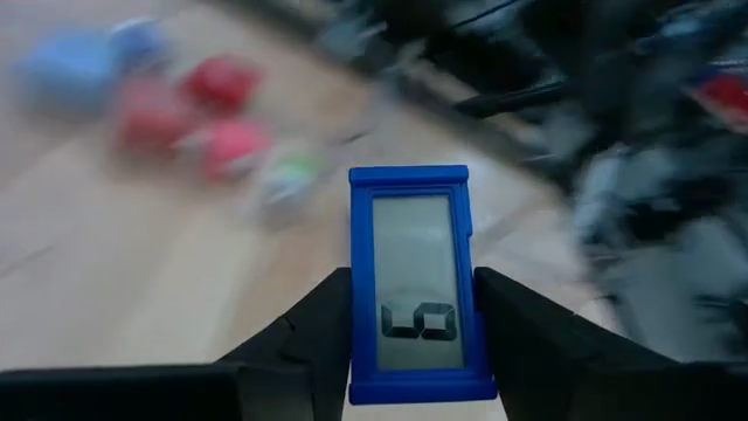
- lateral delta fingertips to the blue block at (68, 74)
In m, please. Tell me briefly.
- My estimate is 0.207 m to the left.
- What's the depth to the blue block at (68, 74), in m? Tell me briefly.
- The blue block at (68, 74) sits about 0.238 m away.
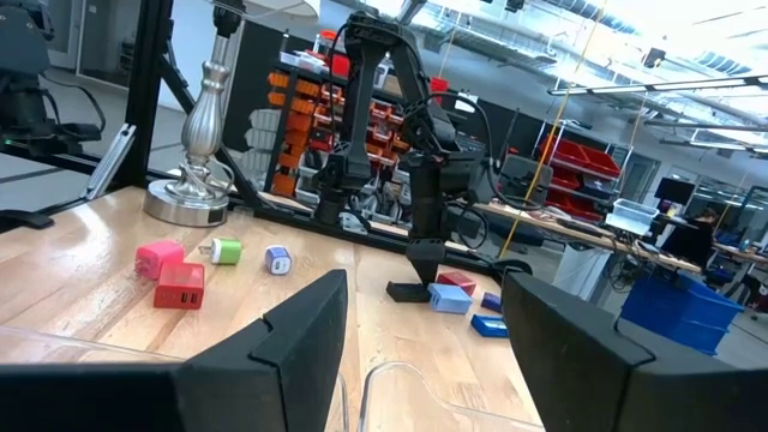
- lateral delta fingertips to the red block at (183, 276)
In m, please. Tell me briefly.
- My estimate is 0.220 m to the left.
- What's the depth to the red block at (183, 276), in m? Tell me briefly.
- The red block at (183, 276) sits about 0.397 m away.
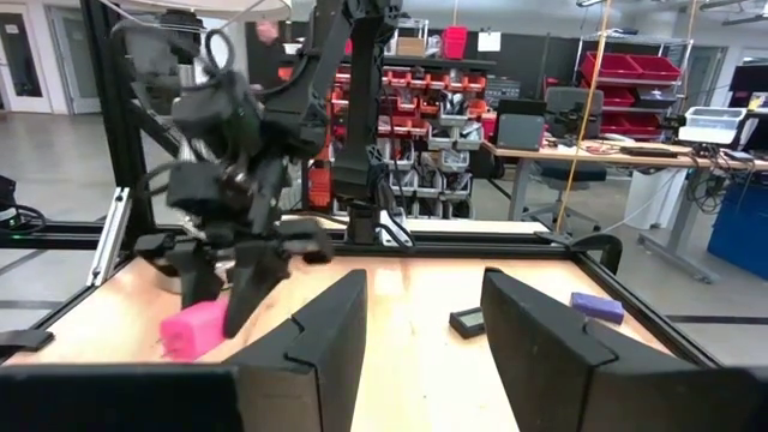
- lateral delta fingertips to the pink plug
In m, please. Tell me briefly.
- My estimate is 0.152 m to the left.
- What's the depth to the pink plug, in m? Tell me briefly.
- The pink plug sits about 0.282 m away.
